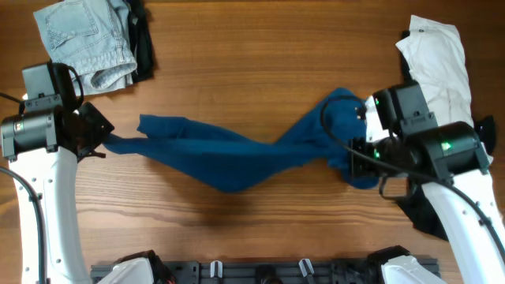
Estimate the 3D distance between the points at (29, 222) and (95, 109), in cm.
26.8
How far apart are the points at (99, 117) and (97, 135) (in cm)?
3.2
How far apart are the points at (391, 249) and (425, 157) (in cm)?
35.6
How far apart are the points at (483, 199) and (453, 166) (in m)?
0.049
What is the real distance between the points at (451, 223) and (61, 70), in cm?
56.1
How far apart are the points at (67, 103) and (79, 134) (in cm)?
6.4
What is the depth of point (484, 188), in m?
0.410
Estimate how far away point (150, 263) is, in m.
0.680
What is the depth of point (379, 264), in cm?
68.1
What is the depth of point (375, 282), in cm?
71.1
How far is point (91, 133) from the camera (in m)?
0.586
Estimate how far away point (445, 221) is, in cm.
43.5
